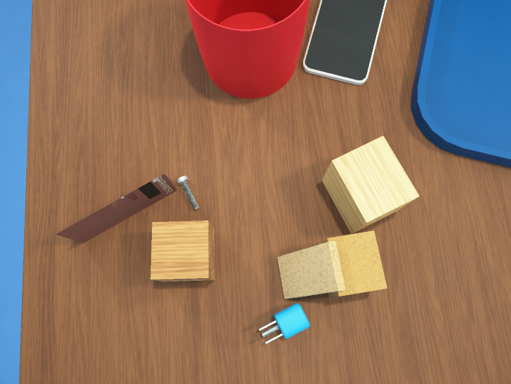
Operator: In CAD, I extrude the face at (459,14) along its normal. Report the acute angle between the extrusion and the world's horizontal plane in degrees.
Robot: 90°.
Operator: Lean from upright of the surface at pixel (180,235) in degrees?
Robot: 90°.
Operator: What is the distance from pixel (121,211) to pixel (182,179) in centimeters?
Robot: 6.8 cm.
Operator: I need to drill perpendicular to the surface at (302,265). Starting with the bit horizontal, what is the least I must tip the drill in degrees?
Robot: 32°.
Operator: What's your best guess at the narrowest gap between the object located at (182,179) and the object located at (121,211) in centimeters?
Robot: 0.5 cm.
